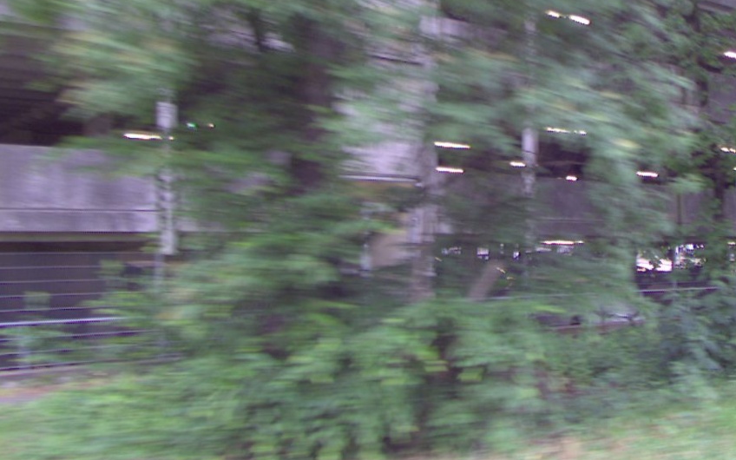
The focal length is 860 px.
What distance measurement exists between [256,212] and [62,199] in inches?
320

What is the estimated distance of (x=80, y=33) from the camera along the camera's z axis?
505 cm

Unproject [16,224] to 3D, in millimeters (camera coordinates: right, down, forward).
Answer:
(-4909, -44, 13152)

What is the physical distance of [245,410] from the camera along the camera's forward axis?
20.6 ft

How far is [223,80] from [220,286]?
1387 millimetres

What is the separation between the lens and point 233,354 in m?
6.13

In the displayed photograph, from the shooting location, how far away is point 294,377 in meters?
5.91

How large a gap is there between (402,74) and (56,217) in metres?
9.28

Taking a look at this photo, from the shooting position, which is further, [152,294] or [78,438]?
[78,438]

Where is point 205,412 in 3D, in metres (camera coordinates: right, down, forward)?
(-1.17, 1.29, 6.51)

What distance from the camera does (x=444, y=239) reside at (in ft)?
22.1

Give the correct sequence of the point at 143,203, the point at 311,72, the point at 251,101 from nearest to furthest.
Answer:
1. the point at 311,72
2. the point at 251,101
3. the point at 143,203

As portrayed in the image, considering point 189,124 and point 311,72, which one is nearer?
point 311,72

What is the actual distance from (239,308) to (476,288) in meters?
1.98

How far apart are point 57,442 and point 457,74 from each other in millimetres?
5907

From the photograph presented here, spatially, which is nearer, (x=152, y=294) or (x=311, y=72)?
(x=311, y=72)

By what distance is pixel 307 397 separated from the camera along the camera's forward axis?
603 cm

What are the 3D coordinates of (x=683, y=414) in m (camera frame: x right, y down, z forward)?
(2.64, 1.48, 6.87)

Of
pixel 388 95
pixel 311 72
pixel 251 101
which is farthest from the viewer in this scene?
pixel 251 101

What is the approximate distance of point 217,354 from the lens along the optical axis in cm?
629

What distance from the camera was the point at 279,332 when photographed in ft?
20.6

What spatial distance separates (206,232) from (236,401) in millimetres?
1214

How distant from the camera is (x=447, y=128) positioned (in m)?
5.21
